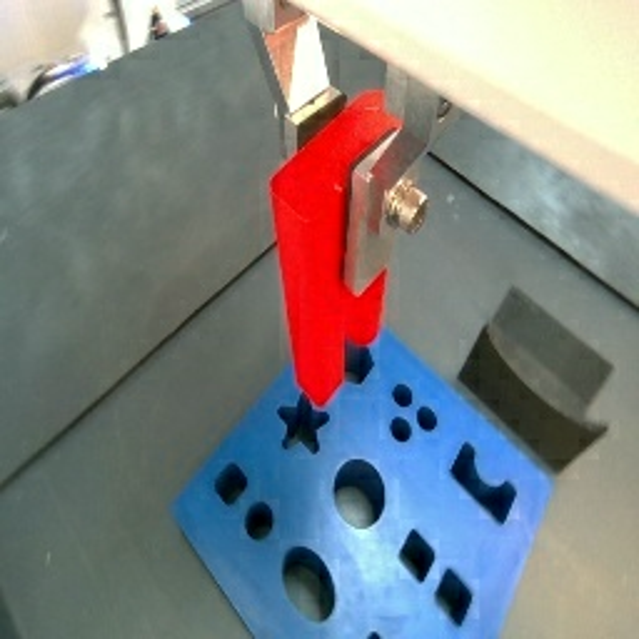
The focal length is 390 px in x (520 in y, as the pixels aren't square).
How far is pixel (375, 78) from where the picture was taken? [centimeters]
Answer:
70 cm.
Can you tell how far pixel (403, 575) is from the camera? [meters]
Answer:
0.30 m.
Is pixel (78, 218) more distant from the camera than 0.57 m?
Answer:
No.
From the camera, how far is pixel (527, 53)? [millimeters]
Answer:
64 mm.
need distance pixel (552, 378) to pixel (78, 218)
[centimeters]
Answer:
51 cm.
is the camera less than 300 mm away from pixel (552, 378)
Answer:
No.
